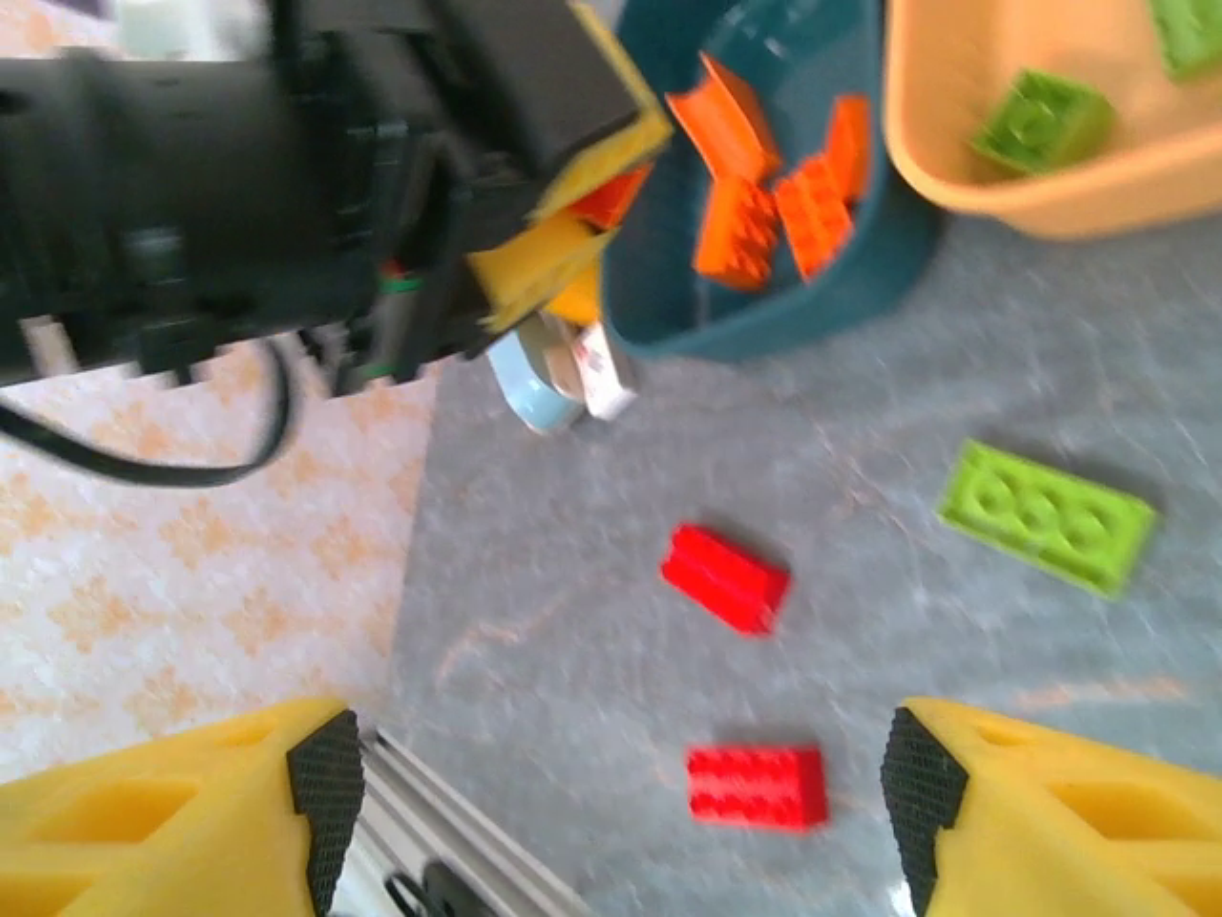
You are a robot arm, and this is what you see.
If you stood facing the lens, would the orange lego at (722, 119) be on your right compared to the small green lego at (1072, 526)? -> yes
Printed on a clear overhead transparency and flipped over, which side of the small green lego at (1072, 526) would the red studded plastic lego brick at (749, 788) show up on, right or left? -> right
Dragging both straight at the camera, does the orange lego at (722, 119) reach it before the small green lego at (1072, 526)? -> no
